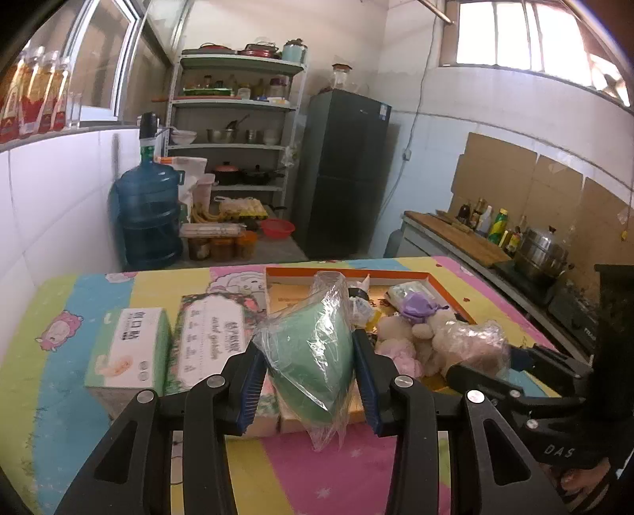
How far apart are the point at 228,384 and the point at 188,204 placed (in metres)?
1.295

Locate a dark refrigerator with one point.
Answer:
(344, 170)

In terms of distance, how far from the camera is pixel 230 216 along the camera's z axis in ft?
4.334

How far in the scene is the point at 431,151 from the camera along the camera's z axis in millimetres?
1599

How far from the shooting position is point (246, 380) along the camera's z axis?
0.255 ft

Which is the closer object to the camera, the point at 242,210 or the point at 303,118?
the point at 242,210

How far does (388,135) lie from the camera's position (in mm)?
1996

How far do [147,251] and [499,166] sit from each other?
193.4cm

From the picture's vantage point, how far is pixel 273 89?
167.8 centimetres

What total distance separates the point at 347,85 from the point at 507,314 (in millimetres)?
2253

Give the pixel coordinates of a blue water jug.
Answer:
[148, 213]

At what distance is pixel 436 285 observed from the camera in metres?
0.399

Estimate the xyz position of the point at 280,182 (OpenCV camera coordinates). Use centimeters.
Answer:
(-26.8, -73.7, 193.5)

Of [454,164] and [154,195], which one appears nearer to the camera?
[154,195]

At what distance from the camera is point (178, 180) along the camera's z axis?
78.2 cm

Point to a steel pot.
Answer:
[542, 249]

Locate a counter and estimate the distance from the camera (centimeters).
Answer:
(460, 237), 106.2 centimeters

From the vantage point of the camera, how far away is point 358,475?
0.489 ft

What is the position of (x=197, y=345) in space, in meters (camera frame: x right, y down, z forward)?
(-0.094, 0.061, 0.178)

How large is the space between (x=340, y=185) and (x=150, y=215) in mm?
1533

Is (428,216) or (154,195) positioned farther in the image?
(428,216)

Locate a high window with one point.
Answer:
(526, 36)
